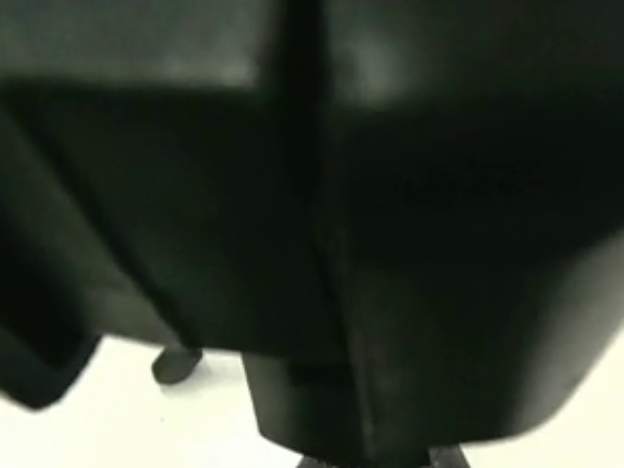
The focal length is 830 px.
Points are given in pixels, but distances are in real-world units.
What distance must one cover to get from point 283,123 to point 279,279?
0.044ft

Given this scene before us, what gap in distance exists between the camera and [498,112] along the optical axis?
39mm

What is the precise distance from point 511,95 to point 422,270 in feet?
0.04

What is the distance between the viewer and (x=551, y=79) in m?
0.04

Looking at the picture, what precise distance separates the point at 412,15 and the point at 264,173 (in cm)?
1.1

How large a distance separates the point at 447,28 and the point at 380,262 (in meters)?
0.01

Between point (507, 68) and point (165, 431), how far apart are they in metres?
0.33

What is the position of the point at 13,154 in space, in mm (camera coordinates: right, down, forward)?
(-15, -4, 47)

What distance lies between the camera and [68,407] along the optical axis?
0.36m

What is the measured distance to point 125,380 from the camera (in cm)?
36.7

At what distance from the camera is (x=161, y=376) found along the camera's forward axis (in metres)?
0.36

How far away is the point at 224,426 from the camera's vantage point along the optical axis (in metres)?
0.35

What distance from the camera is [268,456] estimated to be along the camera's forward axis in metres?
0.34

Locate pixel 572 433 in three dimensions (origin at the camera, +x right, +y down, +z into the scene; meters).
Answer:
(0.108, 0.082, 0.328)

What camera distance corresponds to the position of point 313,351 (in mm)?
60

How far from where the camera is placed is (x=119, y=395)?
1.190 feet

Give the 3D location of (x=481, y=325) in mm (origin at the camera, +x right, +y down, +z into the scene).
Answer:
(10, 6, 50)
